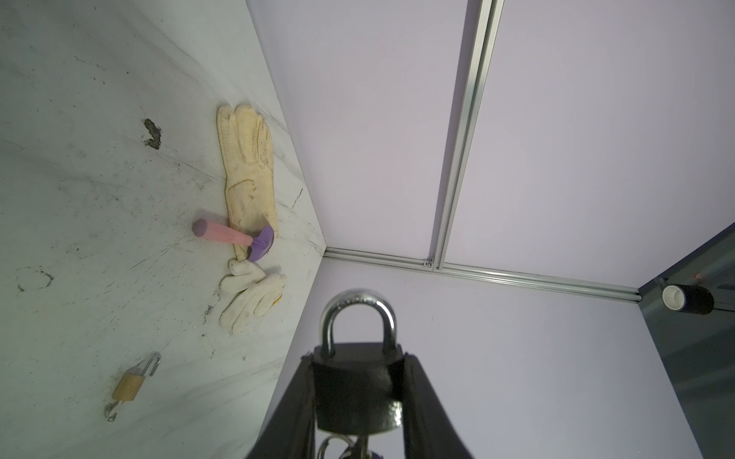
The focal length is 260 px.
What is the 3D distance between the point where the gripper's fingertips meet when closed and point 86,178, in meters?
0.320

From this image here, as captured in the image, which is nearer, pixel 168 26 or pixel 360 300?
pixel 360 300

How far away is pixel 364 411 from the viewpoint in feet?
0.299

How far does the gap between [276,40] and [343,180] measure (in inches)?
12.60

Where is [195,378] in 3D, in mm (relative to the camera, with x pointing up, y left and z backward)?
(-222, 258, -404)

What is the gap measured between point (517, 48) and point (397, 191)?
364mm

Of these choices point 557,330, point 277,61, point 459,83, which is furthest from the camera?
point 557,330

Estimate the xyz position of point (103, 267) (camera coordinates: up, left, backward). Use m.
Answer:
(-0.040, 0.268, -0.269)

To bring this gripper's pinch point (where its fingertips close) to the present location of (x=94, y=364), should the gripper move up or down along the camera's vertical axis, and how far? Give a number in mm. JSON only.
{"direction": "down", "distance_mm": 85}

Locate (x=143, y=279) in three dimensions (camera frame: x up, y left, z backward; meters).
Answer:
(-0.060, 0.261, -0.310)

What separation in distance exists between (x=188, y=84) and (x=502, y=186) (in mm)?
607

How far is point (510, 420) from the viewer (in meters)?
0.621

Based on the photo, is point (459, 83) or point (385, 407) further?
point (459, 83)

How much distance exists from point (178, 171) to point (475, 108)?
484 mm

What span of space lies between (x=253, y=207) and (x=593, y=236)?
789 millimetres

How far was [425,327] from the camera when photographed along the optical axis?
770 millimetres

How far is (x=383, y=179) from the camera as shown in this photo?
66.7 cm

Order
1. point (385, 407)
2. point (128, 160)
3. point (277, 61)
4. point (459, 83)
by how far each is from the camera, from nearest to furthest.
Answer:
point (385, 407) < point (128, 160) < point (459, 83) < point (277, 61)

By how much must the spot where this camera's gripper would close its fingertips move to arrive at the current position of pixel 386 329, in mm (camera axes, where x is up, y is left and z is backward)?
(14, -11, -4)

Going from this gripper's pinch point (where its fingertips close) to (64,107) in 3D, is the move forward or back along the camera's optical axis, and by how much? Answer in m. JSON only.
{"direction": "forward", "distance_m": 0.135}

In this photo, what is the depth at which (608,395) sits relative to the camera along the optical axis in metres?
0.630

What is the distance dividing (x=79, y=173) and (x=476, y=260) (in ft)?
2.795

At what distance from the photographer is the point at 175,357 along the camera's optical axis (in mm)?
364

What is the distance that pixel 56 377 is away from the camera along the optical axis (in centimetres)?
24.1

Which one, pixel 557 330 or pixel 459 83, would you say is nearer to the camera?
pixel 459 83

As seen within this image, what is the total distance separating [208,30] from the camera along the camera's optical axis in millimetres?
364

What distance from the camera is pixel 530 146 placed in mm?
506
